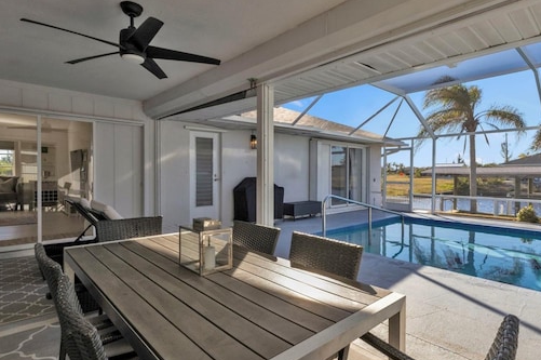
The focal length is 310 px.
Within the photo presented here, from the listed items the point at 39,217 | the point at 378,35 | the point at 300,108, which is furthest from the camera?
the point at 300,108

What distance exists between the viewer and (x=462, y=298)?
301 cm

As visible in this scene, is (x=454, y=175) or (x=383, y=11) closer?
(x=383, y=11)

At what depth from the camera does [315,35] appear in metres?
2.84

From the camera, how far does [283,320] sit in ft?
3.86

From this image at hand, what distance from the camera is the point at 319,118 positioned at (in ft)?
27.4

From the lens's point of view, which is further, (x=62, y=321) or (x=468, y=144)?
(x=468, y=144)

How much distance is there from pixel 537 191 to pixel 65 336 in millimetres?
10631

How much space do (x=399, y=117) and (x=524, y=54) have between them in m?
4.11

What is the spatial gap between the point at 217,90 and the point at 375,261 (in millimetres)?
3214

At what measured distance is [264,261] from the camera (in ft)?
6.34

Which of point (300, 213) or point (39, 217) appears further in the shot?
point (300, 213)

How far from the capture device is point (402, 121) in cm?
942

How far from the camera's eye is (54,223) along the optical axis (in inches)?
240

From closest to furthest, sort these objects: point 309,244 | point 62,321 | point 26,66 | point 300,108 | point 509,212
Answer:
point 62,321, point 309,244, point 26,66, point 300,108, point 509,212

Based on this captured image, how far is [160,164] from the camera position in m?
6.46

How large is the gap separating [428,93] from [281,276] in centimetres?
973

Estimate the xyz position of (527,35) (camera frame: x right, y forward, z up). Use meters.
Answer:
(2.10, 2.57, 1.18)

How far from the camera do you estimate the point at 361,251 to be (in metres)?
1.74

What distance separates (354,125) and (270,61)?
637 centimetres

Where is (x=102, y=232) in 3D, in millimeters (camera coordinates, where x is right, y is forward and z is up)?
(-1512, 2850, -479)

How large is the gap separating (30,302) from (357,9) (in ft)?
13.3

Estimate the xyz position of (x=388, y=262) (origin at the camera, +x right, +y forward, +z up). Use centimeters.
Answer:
(161, 422, -112)
